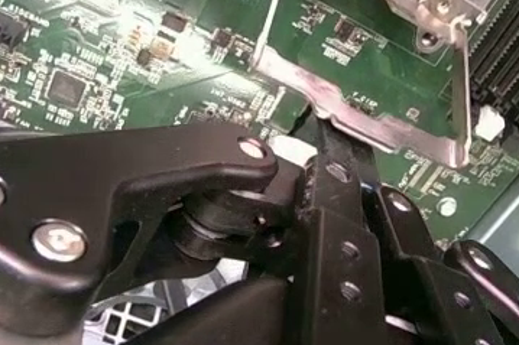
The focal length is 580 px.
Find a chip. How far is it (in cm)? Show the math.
Position in the image: (65, 90)
Endpoints: (49, 84), (83, 95)
Apparent size = √((83 - 49)² + (95 - 84)²) = 36 px
Physical size ≈ 1.2 cm
Depth = focal length × physical size / apparent size = 580 × 1.2 / 36 = 19.3 cm
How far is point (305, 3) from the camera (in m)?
0.184
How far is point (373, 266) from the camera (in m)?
0.092
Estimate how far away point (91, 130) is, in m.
0.205
